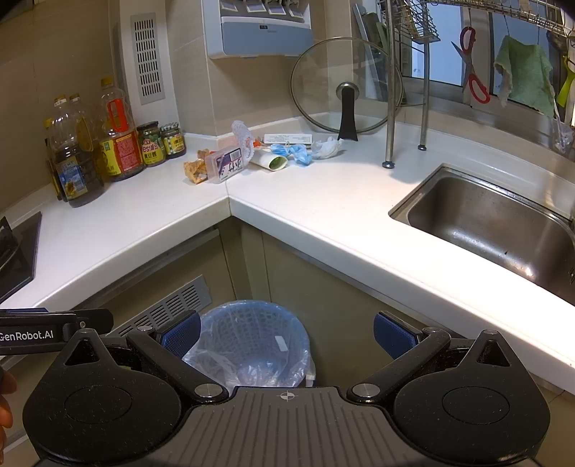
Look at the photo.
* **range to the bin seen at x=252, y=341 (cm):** 60.8
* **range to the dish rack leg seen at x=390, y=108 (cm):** 46.7
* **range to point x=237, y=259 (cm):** 56.0
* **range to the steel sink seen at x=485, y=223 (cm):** 54.9
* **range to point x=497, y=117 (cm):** 52.6
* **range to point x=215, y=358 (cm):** 53.5
